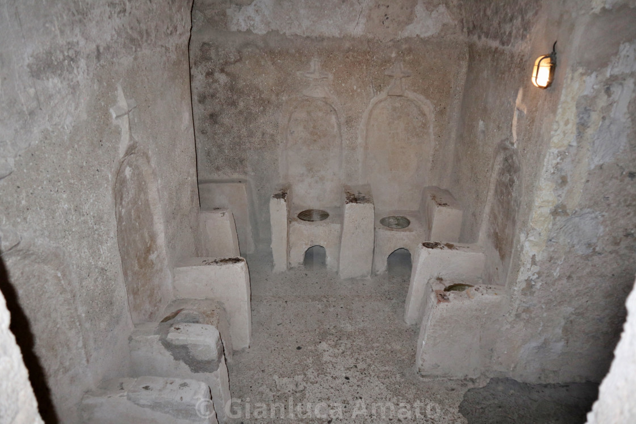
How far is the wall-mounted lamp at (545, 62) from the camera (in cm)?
290.0
